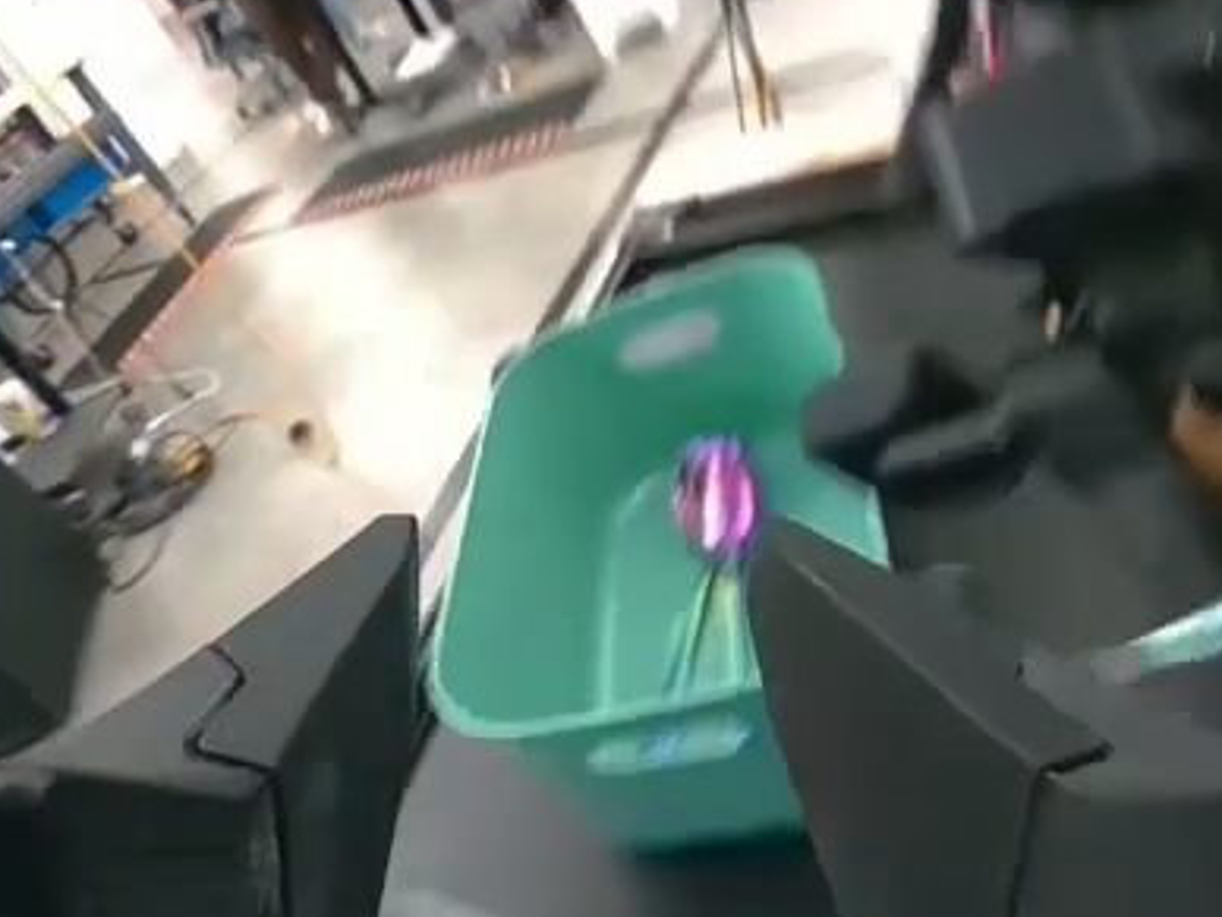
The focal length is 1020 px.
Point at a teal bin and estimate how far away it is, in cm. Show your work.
Location: (644, 590)
Opposite edges: (608, 831), (739, 254)
Size in the image = sqrt((739 - 608)^2 + (831 - 254)^2) = 592 px
Physical size: about 29.7 cm
Distance = focal length * physical size / size in the image = 1020 * 29.7 / 592 = 51.2 cm
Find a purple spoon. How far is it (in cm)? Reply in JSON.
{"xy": [716, 490], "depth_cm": 55.3}
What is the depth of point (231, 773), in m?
0.06
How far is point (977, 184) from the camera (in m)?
0.20
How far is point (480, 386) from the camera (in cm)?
257.1
